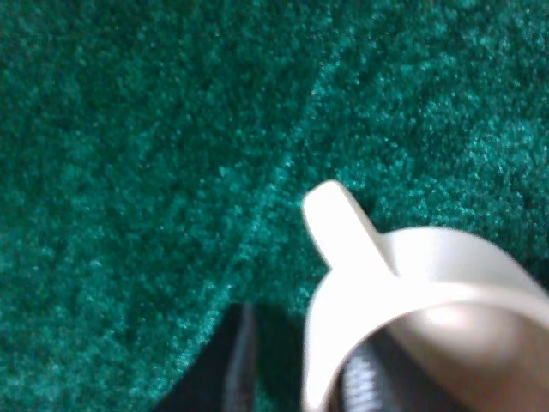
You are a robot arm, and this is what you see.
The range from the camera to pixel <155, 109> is 0.120 meters.
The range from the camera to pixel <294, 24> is 0.117 meters.
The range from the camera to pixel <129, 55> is 0.118 meters.
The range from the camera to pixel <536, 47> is 0.119 meters.
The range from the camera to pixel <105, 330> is 0.133 meters.
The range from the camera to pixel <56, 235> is 0.127 meters.
